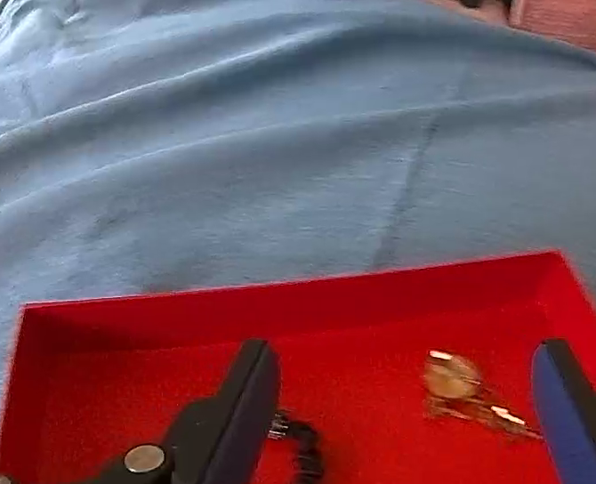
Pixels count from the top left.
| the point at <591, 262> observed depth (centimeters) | 25.9 |
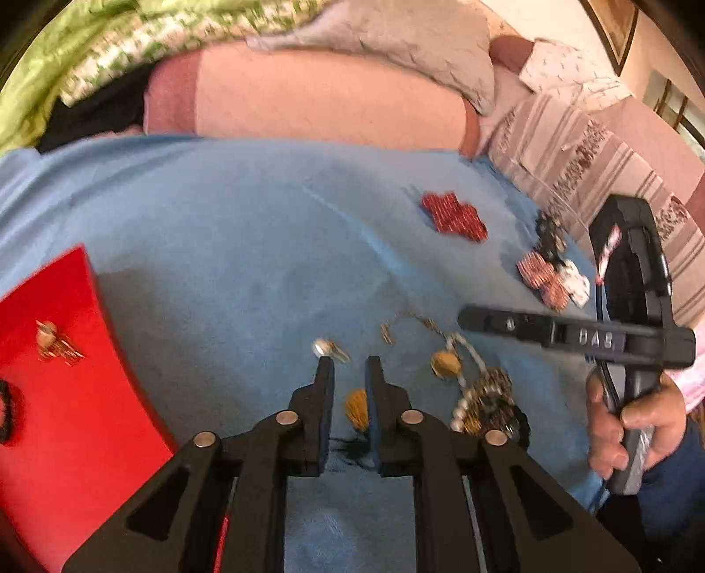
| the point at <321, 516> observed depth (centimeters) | 11.2 |
